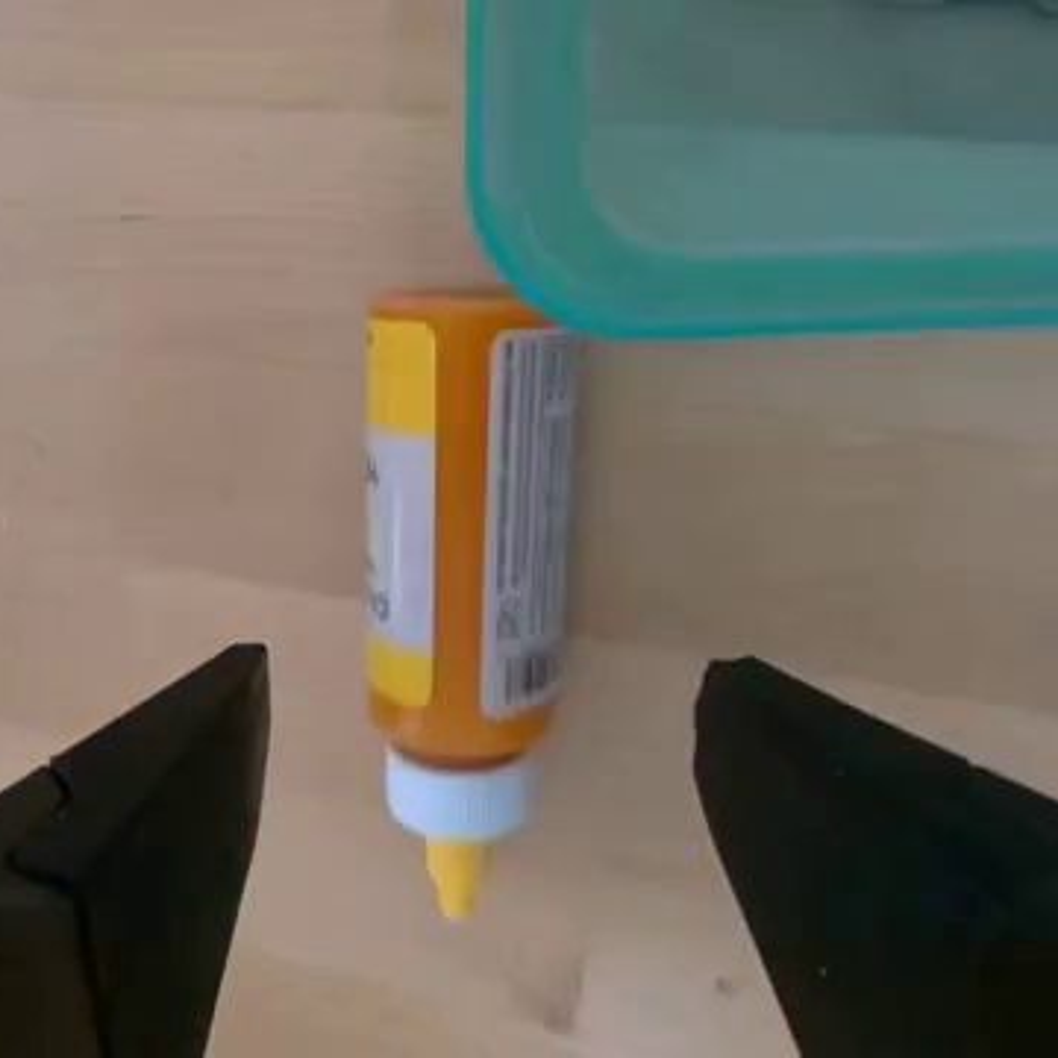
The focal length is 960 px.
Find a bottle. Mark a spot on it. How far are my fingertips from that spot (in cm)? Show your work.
Where the fingertips would meet: at (490, 685), depth ≈ 10.9 cm
Bottle: at (462, 559), depth ≈ 15.2 cm
Forward = object depth - fingertip depth = 15.2 - 10.9 = 4.3 cm
Right of the fingertips ≈ 0.0 cm
Down from the fingertips ≈ -1.3 cm
Distance = √(forward² + right² + down²) = √(4.3² + 0.0² + (-1.3)²) = 4.5 cm
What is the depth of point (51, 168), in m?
0.182
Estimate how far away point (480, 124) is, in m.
0.158
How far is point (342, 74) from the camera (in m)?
0.163
